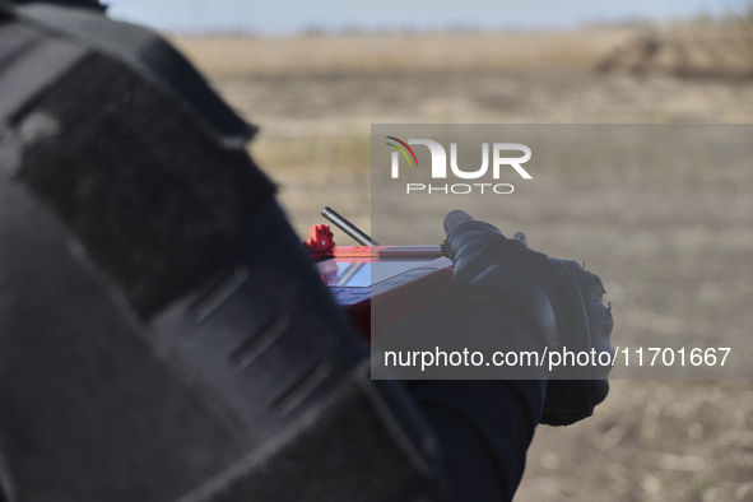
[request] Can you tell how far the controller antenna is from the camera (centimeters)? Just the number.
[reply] 82.5
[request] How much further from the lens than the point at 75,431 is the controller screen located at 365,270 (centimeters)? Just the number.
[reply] 29.8
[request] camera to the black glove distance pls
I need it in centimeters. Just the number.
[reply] 58.1
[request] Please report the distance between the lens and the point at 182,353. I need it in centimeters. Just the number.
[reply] 43.5
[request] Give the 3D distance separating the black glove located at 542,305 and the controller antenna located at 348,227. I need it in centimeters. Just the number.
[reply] 27.6
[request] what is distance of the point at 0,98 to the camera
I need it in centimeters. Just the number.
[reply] 42.7
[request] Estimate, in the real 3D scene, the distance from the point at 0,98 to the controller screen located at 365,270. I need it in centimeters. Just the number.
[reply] 34.9
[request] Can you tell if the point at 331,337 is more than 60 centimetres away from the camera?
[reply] No.
